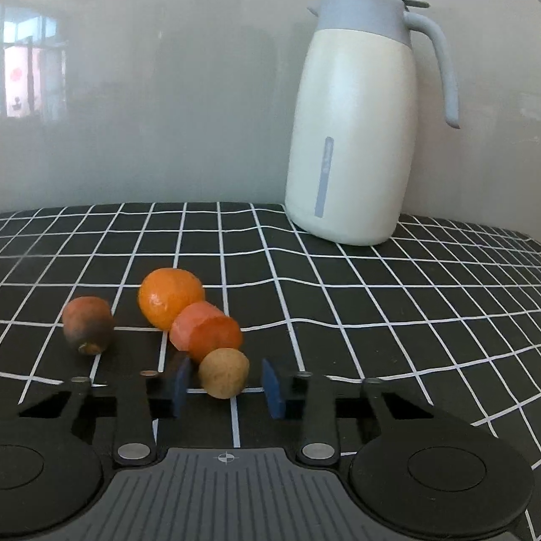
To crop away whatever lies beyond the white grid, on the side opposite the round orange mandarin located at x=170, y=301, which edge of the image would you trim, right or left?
right
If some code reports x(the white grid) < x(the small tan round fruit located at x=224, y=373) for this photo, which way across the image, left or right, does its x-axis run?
left
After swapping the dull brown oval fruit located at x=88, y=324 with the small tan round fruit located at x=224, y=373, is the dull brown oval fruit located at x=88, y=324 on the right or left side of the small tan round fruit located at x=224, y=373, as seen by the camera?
right
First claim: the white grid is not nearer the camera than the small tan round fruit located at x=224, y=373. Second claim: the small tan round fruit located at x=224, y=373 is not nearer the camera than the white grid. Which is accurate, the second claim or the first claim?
the first claim
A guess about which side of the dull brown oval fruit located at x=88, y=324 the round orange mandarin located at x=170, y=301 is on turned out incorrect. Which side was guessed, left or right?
left
